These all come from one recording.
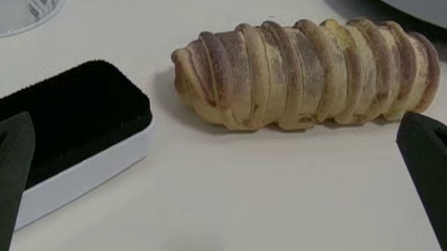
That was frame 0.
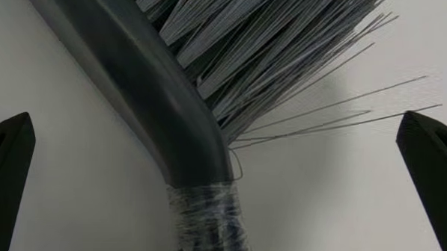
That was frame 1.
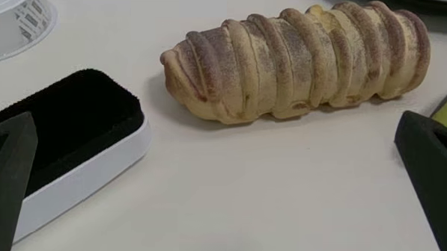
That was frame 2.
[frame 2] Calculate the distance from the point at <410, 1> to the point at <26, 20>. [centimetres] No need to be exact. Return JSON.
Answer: {"estimate_cm": 26}
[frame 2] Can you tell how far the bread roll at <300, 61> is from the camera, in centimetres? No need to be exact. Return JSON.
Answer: {"estimate_cm": 25}
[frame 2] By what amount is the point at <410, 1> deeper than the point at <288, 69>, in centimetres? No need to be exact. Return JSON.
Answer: {"estimate_cm": 8}
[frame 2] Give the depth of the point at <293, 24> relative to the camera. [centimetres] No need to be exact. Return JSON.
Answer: {"estimate_cm": 26}
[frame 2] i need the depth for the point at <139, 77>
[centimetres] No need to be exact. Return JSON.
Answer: {"estimate_cm": 31}
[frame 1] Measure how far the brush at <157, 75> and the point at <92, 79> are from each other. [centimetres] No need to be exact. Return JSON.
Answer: {"estimate_cm": 4}
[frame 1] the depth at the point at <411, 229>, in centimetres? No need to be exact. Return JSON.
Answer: {"estimate_cm": 16}
